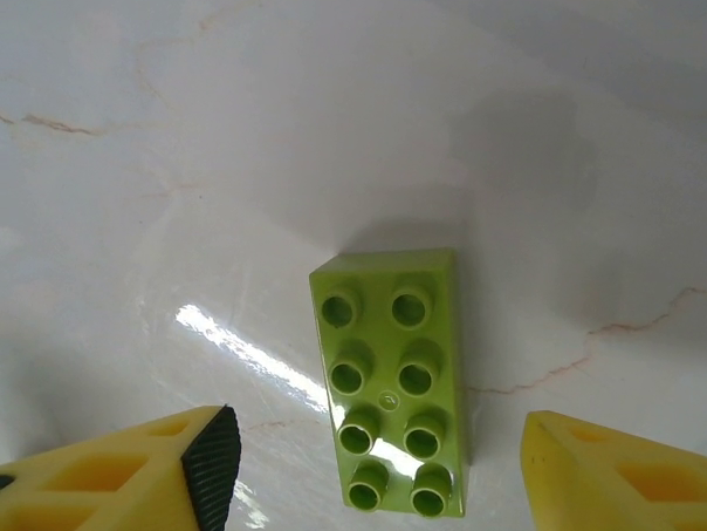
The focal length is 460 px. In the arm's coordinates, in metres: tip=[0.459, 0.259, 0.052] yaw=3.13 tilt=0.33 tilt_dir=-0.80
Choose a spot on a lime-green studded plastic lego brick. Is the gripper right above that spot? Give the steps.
Lime-green studded plastic lego brick: pixel (386, 305)
Where the gripper would land: (390, 400)
Gap right in the image ≈ -0.001 m
Gap up in the image ≈ 0.023 m
Image right, in the arm's axes = (cos(yaw), sin(yaw)) = (cos(3.13), sin(3.13)) = (-1.000, 0.012)
Image up, in the arm's axes = (-sin(yaw), cos(yaw)) = (-0.012, -1.000)
Move = gap right × image right + gap up × image up = -0.001 × (-1.000, 0.012) + 0.023 × (-0.012, -1.000) = (0.001, -0.023) m
New position = tip + move = (0.459, 0.259) + (0.001, -0.023) = (0.460, 0.236) m
Length of the move = √(0.001² + (-0.023)²) = 0.023 m
Lined up (within 0.02 m)? 0.023 ≥ 0.02, so no
